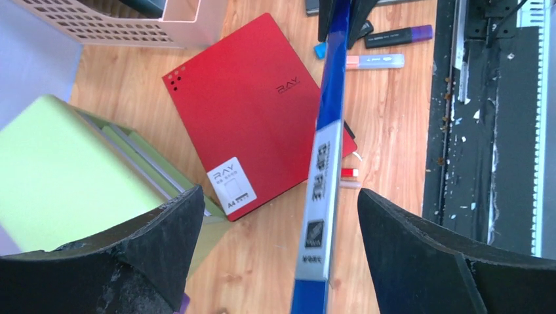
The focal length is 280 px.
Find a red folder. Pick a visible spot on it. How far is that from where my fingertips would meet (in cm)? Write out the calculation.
Where the fingertips would meet: pixel (280, 192), depth: about 14.9 cm
Red folder: pixel (244, 91), depth: about 49.7 cm
Ahead = object depth - fingertip depth = 49.7 - 14.9 = 34.8 cm
Right of the fingertips: about -6.7 cm
Down from the fingertips: about -13.8 cm
Straight-line distance = sqrt(ahead^2 + right^2 + down^2) = sqrt(34.8^2 + (-6.7)^2 + (-13.8)^2) = 38.0 cm
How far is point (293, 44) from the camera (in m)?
0.52
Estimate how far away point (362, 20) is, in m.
0.18
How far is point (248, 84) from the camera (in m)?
0.50
